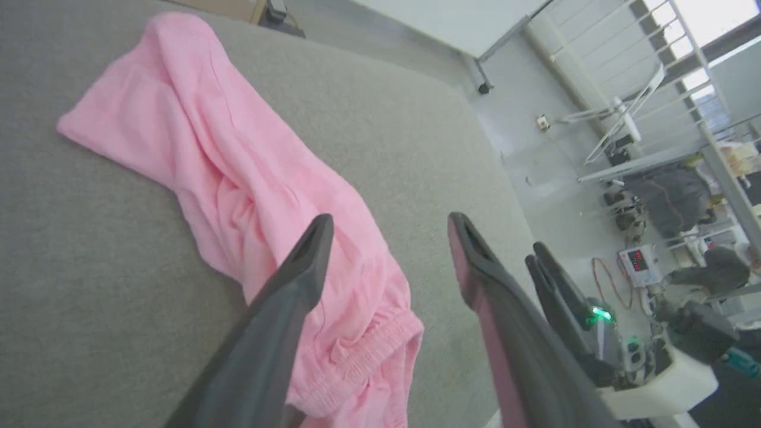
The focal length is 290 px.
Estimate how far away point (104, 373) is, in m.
0.13
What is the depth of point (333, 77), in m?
0.34
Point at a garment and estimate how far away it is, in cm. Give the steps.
Location: (238, 179)
Edges: (122, 57), (407, 405)
Span in pixels = √((407 - 122)² + (405 - 57)²) = 450 px
Real span ≈ 30.5 cm
Distance = focal length · real span / span in pixels = 290 · 30.5 / 450 = 19.7 cm
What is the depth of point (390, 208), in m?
0.30
